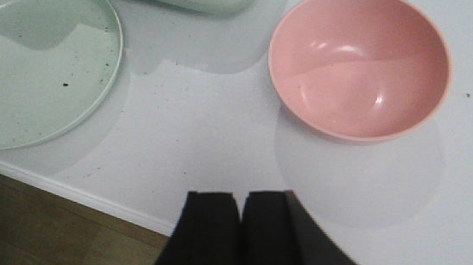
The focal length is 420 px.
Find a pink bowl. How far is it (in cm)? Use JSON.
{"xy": [360, 63], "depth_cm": 37.1}
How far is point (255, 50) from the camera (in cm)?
39.7
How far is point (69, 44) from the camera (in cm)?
40.5
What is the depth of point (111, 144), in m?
0.364
